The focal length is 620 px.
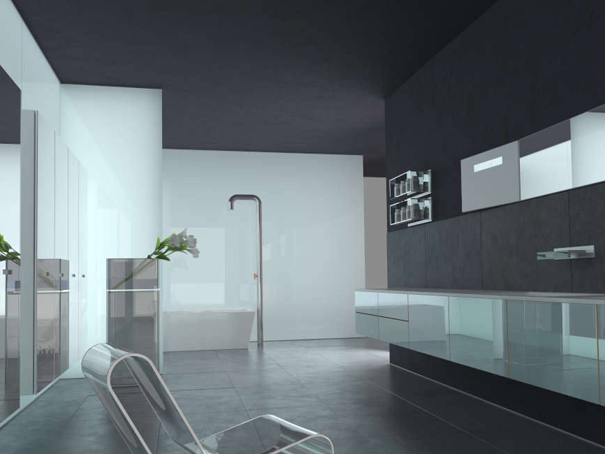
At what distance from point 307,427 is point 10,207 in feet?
9.11

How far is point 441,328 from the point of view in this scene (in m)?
5.18

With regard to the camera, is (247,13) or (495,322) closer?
(495,322)

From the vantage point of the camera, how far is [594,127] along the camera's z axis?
4.36 metres

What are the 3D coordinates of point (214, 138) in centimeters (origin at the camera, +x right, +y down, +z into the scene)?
(-160, -160, 1136)

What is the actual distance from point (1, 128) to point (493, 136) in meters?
4.15

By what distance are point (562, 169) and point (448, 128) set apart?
2275mm

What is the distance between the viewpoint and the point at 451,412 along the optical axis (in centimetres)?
546

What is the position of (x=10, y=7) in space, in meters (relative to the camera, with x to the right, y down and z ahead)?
(-2.64, -1.98, 5.79)

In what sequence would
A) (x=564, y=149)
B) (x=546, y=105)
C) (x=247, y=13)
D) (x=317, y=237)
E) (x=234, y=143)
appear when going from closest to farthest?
(x=564, y=149) < (x=546, y=105) < (x=247, y=13) < (x=234, y=143) < (x=317, y=237)

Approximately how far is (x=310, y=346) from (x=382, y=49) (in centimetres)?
583

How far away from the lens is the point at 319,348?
10.7 m

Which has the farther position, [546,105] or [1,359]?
[546,105]

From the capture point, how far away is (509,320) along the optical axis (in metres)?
4.10

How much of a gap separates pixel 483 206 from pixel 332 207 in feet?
22.8

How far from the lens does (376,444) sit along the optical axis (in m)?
4.45

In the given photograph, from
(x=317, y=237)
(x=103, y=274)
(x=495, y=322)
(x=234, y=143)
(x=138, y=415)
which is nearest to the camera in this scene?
(x=495, y=322)

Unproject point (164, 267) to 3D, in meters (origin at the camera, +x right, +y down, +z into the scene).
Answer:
(-2.64, 0.77, 11.94)

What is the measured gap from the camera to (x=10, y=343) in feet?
13.4

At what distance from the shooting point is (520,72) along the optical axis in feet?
17.8

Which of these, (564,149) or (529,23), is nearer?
(564,149)

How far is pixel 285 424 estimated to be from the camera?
372 centimetres

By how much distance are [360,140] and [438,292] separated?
6650 millimetres
